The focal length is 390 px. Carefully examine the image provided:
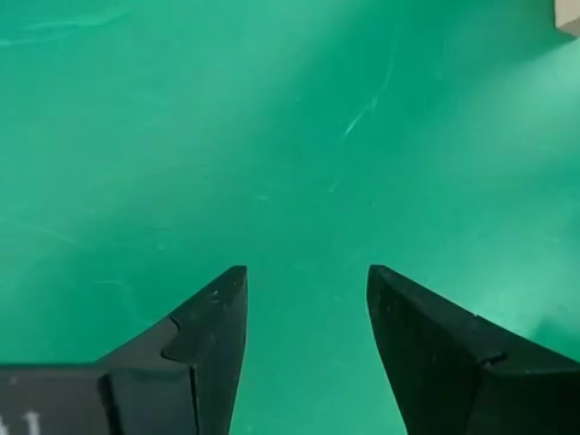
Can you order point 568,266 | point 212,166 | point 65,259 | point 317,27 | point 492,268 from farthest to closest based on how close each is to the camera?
point 568,266 > point 492,268 > point 317,27 > point 212,166 > point 65,259

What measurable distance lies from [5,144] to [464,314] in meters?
0.155

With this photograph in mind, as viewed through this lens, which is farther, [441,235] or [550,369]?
[441,235]

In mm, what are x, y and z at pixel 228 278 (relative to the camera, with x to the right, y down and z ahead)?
(-15, 15, 96)

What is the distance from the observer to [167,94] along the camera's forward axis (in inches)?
6.45

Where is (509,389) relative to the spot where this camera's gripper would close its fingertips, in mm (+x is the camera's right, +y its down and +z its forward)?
(24, 3, -57)

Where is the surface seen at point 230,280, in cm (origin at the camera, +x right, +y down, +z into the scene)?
(-1.4, 1.5, 9.4)

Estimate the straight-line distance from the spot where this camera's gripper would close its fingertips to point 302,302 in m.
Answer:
0.074

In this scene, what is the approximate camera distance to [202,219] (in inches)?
6.49

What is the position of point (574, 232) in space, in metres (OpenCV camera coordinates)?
(0.196, 0.010, 0.276)

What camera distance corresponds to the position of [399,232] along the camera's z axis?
0.210 meters

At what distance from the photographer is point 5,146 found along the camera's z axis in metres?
0.136

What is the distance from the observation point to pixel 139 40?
0.528 ft

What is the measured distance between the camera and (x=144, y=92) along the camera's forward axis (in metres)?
0.160

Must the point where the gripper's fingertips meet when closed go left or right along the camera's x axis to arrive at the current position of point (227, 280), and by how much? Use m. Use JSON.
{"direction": "left", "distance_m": 0.020}

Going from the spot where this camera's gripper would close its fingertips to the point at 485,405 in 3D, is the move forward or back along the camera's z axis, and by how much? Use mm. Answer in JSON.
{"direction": "back", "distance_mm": 52}

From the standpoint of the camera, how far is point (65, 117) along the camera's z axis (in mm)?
146

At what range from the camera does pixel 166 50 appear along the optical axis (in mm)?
165

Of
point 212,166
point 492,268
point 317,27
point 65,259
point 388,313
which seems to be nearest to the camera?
point 388,313

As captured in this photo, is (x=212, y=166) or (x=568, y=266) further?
(x=568, y=266)

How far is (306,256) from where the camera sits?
185 mm

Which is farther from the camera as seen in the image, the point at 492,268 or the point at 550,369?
the point at 492,268

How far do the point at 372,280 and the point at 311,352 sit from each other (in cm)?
9.0

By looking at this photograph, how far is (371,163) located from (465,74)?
0.097 m

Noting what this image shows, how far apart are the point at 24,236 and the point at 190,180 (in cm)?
6.5

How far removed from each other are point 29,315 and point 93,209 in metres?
0.044

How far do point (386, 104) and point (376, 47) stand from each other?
32 mm
